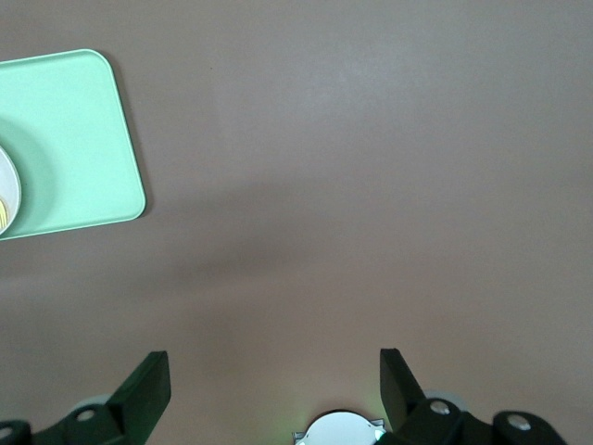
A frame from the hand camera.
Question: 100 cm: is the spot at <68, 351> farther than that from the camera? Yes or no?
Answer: No

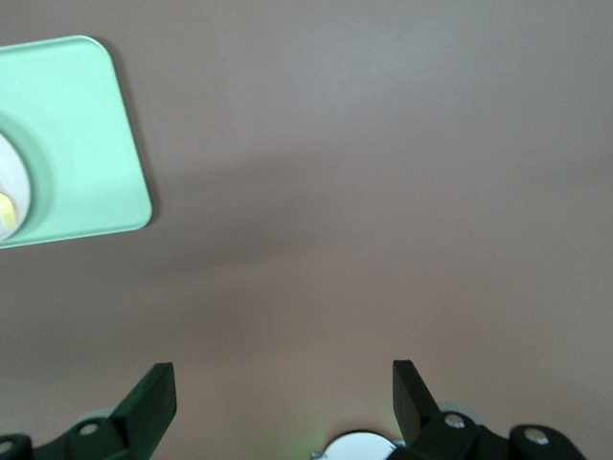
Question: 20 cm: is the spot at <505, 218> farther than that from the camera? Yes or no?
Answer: Yes

